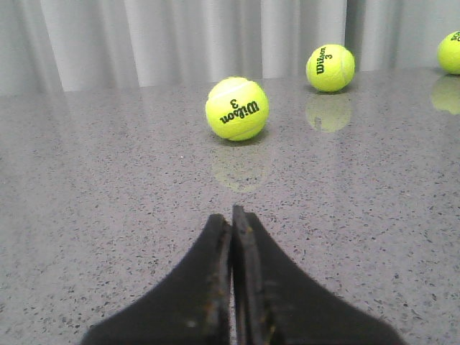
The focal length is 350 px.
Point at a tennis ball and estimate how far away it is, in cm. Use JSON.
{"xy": [237, 108], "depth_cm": 34.5}
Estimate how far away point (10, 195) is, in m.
0.312
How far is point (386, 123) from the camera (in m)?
0.398
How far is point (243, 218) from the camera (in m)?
0.109
